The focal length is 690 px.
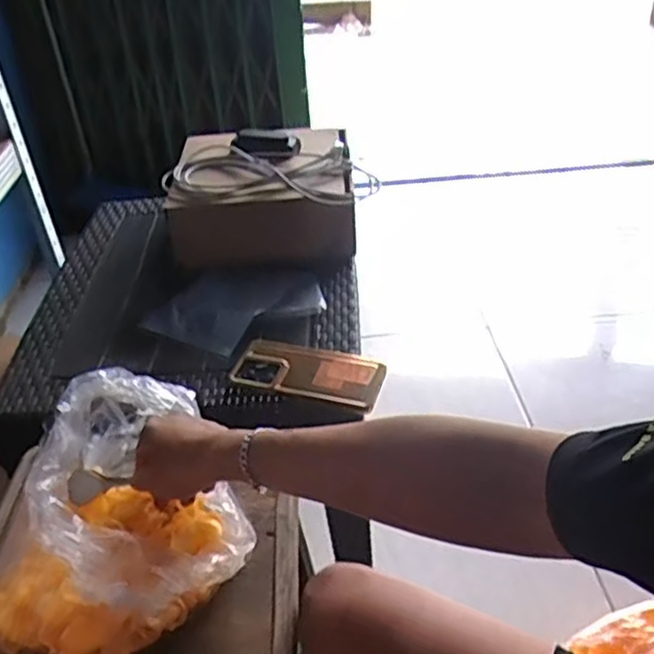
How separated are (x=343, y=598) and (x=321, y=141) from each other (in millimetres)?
707

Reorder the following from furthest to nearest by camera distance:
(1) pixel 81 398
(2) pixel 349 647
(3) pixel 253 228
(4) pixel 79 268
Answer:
(4) pixel 79 268 → (3) pixel 253 228 → (1) pixel 81 398 → (2) pixel 349 647

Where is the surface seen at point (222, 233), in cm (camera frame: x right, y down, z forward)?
(-14.1, -12.6, 92.6)

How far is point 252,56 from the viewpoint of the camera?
179.1 cm

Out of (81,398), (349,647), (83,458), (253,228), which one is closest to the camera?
(349,647)

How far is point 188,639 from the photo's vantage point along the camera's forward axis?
55.1 cm

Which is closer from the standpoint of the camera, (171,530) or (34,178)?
(171,530)

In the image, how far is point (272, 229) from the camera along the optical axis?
0.928 m

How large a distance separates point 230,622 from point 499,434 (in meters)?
0.287

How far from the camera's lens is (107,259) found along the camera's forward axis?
1045 mm

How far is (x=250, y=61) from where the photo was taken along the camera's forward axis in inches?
70.96

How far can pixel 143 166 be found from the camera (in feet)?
6.505

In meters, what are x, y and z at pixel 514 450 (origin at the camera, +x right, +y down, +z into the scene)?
(0.116, 0.077, 0.424)

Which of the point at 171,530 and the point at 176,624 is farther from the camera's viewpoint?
the point at 171,530

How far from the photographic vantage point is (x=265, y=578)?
0.593 meters

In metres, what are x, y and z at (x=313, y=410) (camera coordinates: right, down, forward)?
(-0.015, 0.093, 0.762)

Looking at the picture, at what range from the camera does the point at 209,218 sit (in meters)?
0.917

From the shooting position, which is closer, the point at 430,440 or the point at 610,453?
the point at 610,453

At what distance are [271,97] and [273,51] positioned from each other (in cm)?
14.7

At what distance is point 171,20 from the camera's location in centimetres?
171.2

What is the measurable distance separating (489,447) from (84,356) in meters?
0.594

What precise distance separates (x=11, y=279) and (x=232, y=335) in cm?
107.9

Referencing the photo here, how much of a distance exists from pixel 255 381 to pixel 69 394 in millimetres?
248
